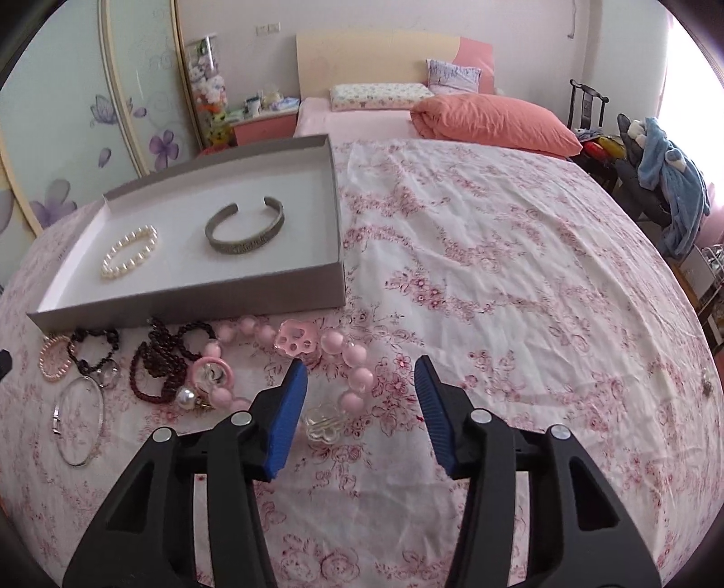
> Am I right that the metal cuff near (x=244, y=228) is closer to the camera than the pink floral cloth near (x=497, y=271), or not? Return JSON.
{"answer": false}
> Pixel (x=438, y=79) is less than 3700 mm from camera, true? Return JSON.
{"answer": true}
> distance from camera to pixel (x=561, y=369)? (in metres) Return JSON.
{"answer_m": 0.128}
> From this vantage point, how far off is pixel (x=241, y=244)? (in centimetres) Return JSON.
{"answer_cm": 18.6}
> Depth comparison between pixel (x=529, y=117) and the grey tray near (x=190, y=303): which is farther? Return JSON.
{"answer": "pixel (x=529, y=117)"}
